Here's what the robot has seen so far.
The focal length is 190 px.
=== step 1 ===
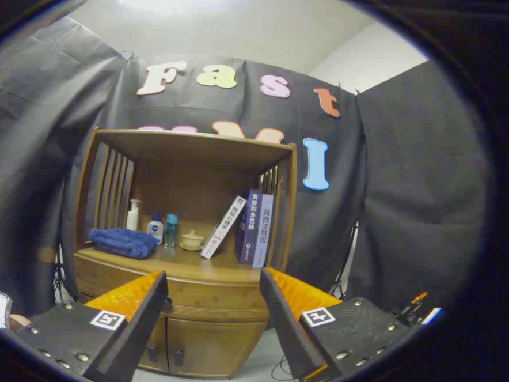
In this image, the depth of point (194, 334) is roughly 33.3 cm.
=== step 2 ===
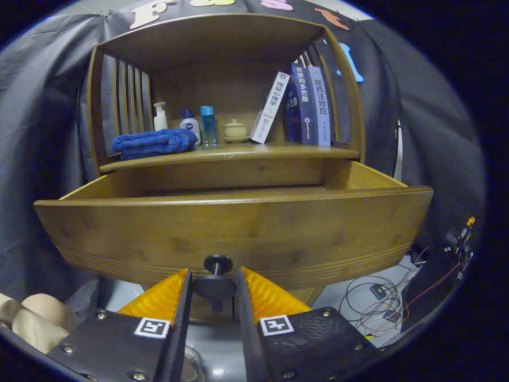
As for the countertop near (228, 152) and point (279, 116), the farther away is point (279, 116).
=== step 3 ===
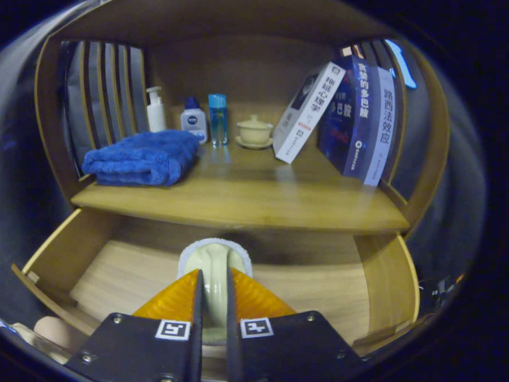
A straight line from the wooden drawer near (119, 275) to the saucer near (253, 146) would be 38.7 cm long.
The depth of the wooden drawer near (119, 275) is 21.8 cm.
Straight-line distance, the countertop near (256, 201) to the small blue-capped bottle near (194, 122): 28.7 cm.
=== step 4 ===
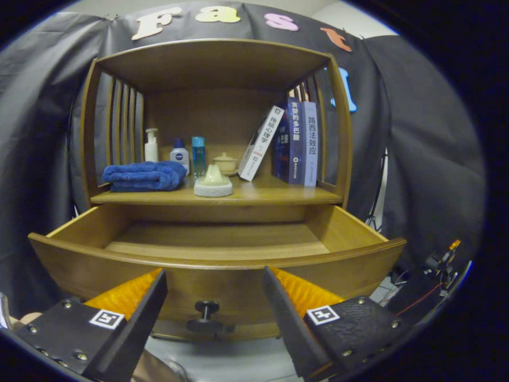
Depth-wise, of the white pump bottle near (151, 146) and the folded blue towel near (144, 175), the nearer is the folded blue towel.
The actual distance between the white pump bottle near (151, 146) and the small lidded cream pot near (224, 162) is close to 24.5 cm.
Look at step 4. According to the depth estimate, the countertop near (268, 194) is 38.6 cm from the camera.
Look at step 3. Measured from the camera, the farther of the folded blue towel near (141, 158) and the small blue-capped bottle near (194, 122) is the small blue-capped bottle.
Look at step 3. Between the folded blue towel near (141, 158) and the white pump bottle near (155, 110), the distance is 23.1 cm.
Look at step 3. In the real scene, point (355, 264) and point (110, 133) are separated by 55.5 cm, point to point.
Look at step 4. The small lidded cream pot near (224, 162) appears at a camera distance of 54.6 cm.
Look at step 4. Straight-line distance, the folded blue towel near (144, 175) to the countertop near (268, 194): 26.1 cm.
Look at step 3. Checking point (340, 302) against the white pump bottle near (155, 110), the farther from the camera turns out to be the white pump bottle near (155, 110).
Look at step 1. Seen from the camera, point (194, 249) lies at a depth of 60.3 cm.
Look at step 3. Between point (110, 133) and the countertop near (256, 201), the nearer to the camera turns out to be the countertop near (256, 201).
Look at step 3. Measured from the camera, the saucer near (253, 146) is 39.3 cm away.
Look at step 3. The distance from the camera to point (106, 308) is 15.8 cm.
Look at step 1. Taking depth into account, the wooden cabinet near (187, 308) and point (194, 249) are 28.3 cm apart.
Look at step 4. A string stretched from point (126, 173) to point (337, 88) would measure 50.8 cm.
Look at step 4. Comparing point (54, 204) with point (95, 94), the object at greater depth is point (54, 204).
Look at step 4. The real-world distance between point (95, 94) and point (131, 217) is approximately 39.4 cm.
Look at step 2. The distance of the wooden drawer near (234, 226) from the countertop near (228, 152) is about 19.7 cm.
